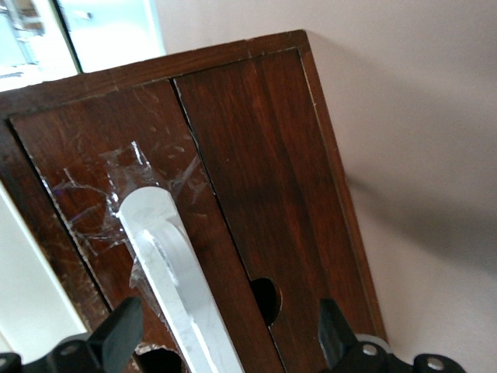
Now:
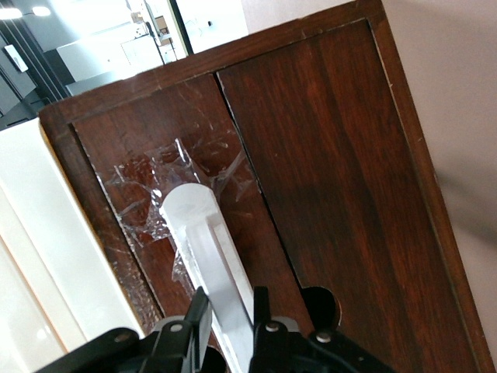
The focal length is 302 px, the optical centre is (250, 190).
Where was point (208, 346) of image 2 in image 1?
[163, 352]
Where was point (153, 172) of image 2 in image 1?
[108, 175]
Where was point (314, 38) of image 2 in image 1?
[258, 58]
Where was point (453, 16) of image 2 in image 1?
[362, 57]
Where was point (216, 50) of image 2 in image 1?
[173, 58]
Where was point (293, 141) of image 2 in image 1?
[242, 148]
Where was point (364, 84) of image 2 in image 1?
[296, 101]
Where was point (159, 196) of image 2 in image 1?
[116, 200]
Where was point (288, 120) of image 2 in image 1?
[237, 128]
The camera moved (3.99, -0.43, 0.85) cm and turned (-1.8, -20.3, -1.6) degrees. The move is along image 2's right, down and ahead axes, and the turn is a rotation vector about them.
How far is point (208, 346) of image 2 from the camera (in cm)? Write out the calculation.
Match in image 1: (163, 352)
Lens distortion: small
Corrected for the turn = (163, 352) rotated by (1.8, 20.3, 1.6) degrees = (269, 333)
Parallax in x = 269 - 208 = 61 px
Pixels from centre = 269 - 250 = 19 px
Depth = (focal length · move right - pixels from centre · move ahead) / parallax = (302 · 3.99 - 19 · 0.85) / 61 = (1204.98 - 16.15) / 61 = 1188.83 / 61 = 19.5 cm
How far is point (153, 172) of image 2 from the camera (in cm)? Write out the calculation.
Match in image 1: (108, 175)
Lens distortion: small
Corrected for the turn = (108, 175) rotated by (1.8, 20.3, 1.6) degrees = (225, 165)
Parallax in x = 225 - 153 = 72 px
Pixels from centre = 225 - 250 = -25 px
Depth = (focal length · move right - pixels from centre · move ahead) / parallax = (302 · 3.99 - (-25) · 0.85) / 72 = (1204.98 - (-21.25)) / 72 = 1226.23 / 72 = 17.0 cm
